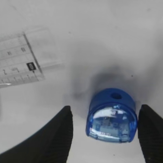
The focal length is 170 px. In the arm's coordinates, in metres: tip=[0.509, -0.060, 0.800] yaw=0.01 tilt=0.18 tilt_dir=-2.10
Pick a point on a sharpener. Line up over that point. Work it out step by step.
Sharpener: pixel (112, 116)
Where the gripper would land: (104, 110)
Gap right in the picture ≈ 0.006 m
Gap up in the picture ≈ 0.001 m
Picture right, in the arm's axes = (cos(yaw), sin(yaw)) = (cos(0.01), sin(0.01)) = (1.000, 0.010)
Picture up, in the arm's axes = (-sin(yaw), cos(yaw)) = (-0.010, 1.000)
Move = gap right × picture right + gap up × picture up = 0.006 × (1.000, 0.010) + 0.001 × (-0.010, 1.000) = (0.006, 0.001) m
Goal = tip + move = (0.509, -0.060) + (0.006, 0.001) = (0.515, -0.059) m
Distance to move = √(0.006² + 0.001²) = 0.006 m
Lined up already (within 0.02 m)? 0.006 < 0.02, so yes
